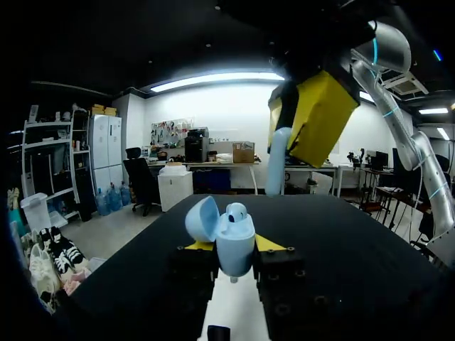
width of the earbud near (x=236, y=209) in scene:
1.5cm
